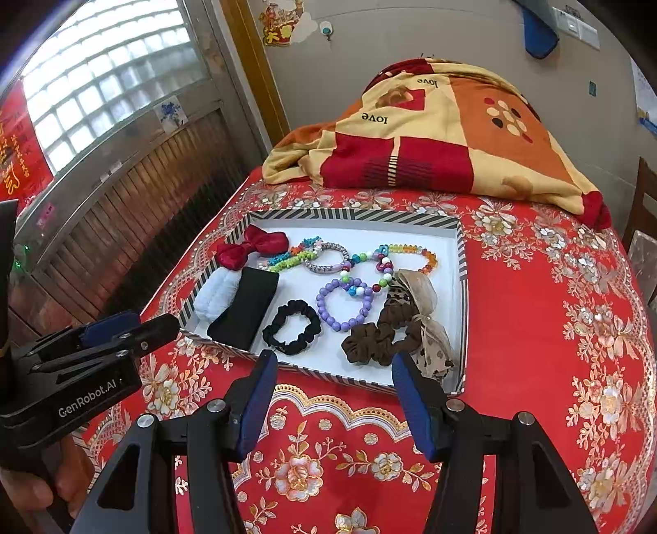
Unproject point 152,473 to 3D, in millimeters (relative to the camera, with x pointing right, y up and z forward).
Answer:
(-48, -49, 42)

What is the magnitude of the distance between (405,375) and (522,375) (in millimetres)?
195

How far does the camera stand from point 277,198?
471 millimetres

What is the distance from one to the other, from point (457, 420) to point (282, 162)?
1.831 ft

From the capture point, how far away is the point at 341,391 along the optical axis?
231 millimetres

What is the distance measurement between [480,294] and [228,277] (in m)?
0.309

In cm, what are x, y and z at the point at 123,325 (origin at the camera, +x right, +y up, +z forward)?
(-16.4, -2.7, 15.0)

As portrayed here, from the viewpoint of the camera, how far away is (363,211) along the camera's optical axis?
335mm

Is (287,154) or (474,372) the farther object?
(287,154)

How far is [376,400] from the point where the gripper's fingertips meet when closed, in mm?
118

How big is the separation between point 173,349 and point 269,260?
19.0cm

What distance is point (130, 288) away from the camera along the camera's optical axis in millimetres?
420

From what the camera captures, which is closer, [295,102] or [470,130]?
[470,130]

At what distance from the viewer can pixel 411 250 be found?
1.025 ft

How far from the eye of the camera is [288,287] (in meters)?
0.321

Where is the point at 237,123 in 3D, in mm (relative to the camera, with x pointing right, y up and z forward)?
(-278, 501, 597)

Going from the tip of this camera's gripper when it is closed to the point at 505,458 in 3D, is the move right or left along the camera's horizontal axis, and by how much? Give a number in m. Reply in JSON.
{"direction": "right", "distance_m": 0.055}

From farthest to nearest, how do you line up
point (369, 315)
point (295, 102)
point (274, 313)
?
point (295, 102)
point (274, 313)
point (369, 315)

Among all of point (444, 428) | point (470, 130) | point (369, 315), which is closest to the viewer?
point (444, 428)

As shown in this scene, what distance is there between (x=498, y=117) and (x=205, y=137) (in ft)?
2.325

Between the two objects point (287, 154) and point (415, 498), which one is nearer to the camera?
point (415, 498)

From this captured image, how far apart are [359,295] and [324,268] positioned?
2.26 inches

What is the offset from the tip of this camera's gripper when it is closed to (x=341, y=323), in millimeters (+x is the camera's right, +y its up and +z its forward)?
(11, 2, 146)

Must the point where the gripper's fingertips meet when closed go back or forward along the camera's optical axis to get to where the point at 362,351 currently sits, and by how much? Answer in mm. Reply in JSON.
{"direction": "forward", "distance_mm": 98}

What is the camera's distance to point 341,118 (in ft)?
1.732

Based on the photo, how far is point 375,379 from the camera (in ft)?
0.752

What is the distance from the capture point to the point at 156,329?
0.129 meters
